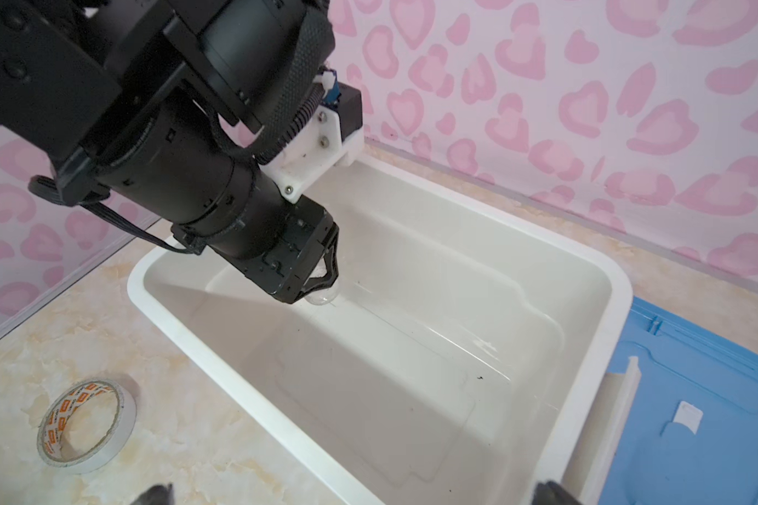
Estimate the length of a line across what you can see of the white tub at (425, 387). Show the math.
True size: about 23.7 cm
Edges: (294, 455), (516, 218)
Size in pixels = sqrt((516 - 294)^2 + (455 - 218)^2) = 325 px
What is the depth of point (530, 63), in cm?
47.1
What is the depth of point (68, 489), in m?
0.376
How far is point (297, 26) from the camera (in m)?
0.160
